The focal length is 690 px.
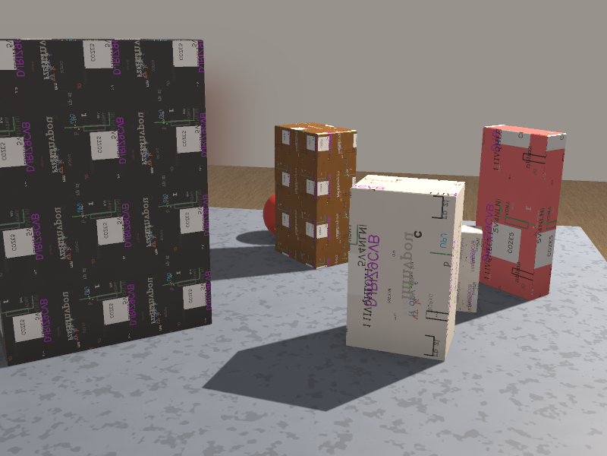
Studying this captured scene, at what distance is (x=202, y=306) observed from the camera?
2.363ft

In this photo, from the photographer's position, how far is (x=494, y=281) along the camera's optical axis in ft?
2.75

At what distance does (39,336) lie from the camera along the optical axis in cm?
64.3

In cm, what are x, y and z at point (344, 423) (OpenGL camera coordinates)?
(3.3, -15.5, -54.8)

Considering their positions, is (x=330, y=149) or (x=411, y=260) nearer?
(x=411, y=260)

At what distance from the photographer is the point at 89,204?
636 mm

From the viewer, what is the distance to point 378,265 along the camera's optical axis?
650mm

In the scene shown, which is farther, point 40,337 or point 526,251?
point 526,251

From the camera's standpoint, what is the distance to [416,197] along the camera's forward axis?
2.038 ft

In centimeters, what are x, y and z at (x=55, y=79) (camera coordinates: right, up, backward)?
(-21.3, 12.8, -59.6)

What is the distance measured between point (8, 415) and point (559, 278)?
0.65 meters

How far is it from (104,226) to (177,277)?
0.09 m

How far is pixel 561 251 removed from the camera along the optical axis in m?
0.99

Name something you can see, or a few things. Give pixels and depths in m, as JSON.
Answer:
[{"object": "box", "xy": [101, 193], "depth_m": 0.639}]

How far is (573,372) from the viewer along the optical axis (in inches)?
24.93

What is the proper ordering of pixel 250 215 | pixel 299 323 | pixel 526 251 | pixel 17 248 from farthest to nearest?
1. pixel 250 215
2. pixel 526 251
3. pixel 299 323
4. pixel 17 248

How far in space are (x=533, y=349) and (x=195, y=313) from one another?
34.1cm

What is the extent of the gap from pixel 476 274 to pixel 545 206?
0.372 ft
